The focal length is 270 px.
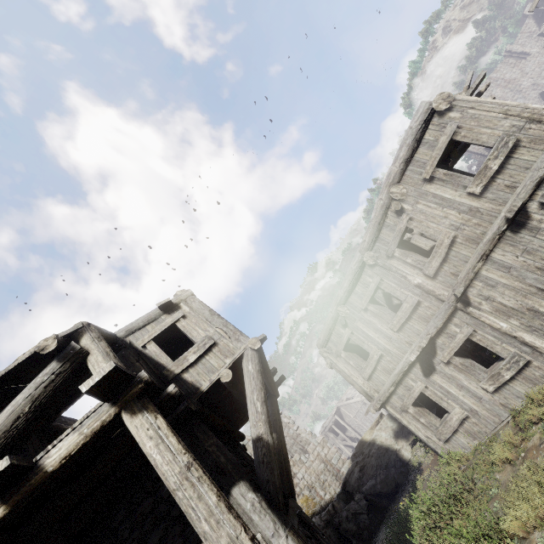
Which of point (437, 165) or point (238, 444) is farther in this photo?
point (238, 444)

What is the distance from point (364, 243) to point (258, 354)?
4.91 metres

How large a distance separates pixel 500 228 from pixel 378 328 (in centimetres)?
444

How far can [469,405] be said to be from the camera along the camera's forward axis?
782 cm

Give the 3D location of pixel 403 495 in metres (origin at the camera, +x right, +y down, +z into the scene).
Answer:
(5.38, 9.14, 11.14)

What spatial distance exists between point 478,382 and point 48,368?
32.7ft

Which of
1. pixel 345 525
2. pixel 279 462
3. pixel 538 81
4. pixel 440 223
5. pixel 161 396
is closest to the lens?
pixel 161 396

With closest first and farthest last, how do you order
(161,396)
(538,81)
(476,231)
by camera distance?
(161,396), (476,231), (538,81)

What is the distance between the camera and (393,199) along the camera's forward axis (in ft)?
26.1

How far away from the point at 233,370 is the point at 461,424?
702cm

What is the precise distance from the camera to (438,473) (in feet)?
28.5

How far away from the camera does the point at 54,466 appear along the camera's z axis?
3633 mm

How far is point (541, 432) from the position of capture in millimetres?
5602

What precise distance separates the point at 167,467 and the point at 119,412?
3.76 feet

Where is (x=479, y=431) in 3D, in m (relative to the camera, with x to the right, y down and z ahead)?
(5.94, 4.56, 7.78)

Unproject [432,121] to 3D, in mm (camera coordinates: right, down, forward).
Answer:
(4089, -3850, 6941)

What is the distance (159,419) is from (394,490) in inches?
508

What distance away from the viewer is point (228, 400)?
775 cm

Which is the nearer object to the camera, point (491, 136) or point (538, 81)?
point (491, 136)

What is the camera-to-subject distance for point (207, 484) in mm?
3426

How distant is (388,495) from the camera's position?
1212 cm

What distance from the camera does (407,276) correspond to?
26.8 ft

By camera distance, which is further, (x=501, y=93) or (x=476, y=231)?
(x=501, y=93)
